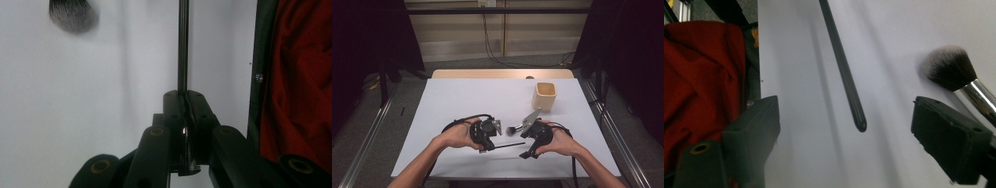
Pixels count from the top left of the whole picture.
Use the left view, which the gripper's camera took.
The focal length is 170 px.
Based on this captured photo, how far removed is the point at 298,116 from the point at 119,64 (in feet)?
0.74

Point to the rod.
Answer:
(182,43)

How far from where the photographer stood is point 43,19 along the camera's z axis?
0.15 m

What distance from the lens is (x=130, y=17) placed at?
0.16 metres

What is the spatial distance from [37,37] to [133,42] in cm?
8.6

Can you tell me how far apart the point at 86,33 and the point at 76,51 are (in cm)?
2.0

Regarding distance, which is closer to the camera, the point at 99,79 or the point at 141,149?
the point at 141,149

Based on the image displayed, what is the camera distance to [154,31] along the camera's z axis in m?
0.17

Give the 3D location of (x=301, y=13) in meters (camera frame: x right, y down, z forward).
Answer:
(0.193, -0.115, 0.241)

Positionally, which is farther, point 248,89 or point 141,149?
point 248,89

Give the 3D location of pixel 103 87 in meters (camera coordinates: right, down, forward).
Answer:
(-0.058, -0.006, 0.159)

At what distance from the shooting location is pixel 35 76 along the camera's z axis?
152mm

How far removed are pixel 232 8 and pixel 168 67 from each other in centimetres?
9.1

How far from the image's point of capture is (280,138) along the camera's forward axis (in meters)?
0.23

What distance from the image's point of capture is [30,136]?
151mm

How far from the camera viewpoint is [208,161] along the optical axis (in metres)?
0.08

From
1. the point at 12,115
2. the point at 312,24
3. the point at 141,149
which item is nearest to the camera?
the point at 141,149

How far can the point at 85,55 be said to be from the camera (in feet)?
0.52
